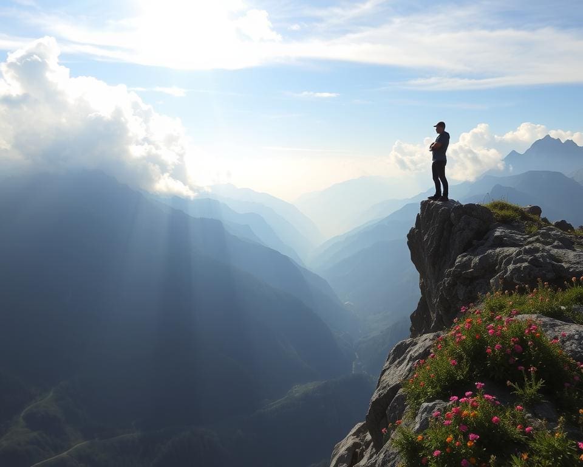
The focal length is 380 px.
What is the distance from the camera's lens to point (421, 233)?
25.3 metres

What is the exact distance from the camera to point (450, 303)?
60.8 ft

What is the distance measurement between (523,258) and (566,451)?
34.7 ft

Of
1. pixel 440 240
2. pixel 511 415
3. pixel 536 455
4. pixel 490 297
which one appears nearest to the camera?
pixel 536 455

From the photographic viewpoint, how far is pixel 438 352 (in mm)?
9883

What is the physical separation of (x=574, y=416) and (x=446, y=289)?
38.4ft

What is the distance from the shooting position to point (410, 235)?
90.8ft

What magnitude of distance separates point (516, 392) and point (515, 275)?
783 centimetres

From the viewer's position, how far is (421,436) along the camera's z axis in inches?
273

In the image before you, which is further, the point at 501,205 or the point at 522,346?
the point at 501,205

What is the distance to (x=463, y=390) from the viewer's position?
28.2ft

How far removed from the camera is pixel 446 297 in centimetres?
1872

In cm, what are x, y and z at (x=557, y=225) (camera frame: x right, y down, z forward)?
(1789, -51, 2531)

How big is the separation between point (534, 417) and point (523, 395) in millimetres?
501

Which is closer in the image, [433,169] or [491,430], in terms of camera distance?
[491,430]

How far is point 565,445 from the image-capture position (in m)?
5.80

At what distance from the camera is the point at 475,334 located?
8.72m

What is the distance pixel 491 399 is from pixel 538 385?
90 cm

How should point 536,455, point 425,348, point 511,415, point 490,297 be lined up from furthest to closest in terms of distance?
point 425,348
point 490,297
point 511,415
point 536,455

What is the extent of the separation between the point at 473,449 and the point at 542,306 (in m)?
6.04

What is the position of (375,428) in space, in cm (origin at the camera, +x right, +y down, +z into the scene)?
(353, 821, 1584)

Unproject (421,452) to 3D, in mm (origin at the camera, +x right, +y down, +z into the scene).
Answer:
(2463, 4140, 7125)

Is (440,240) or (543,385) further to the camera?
(440,240)
